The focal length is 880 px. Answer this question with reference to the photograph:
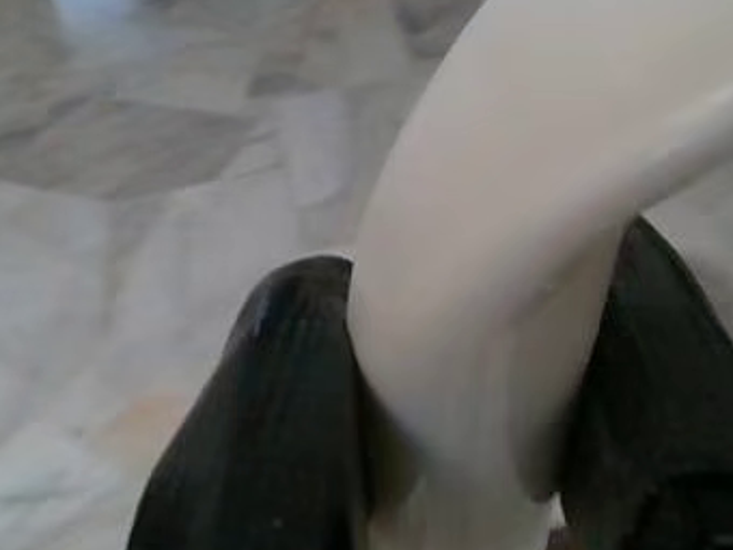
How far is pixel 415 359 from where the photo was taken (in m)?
0.067

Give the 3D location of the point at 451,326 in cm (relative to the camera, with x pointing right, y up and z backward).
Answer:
(0.6, -0.4, -6.4)

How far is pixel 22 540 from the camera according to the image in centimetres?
94.4

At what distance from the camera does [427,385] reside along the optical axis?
6.8 centimetres

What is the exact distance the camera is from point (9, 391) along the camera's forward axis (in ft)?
3.638

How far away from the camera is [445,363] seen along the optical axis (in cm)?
6.6

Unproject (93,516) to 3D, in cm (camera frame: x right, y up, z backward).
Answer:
(-30.1, -26.6, -95.9)

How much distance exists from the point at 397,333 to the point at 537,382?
0.041 ft

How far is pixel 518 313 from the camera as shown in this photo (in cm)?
6.3

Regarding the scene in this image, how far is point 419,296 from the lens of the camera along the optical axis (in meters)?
0.065

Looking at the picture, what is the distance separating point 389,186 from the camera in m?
0.070
